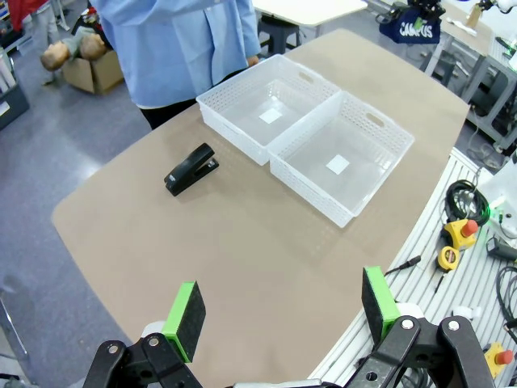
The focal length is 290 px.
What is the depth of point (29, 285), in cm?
126.6
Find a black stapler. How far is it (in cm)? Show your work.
Location: (198, 163)
Edges: (168, 188), (214, 152)
Size in pixels = √((214 - 168)² + (188 - 152)²) = 58 px
True size ≈ 11.5 cm
Distance from the camera = focal length · true size / size in pixels = 290 · 11.5 / 58 = 57.5 cm
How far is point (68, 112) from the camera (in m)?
1.982
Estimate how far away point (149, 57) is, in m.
0.612
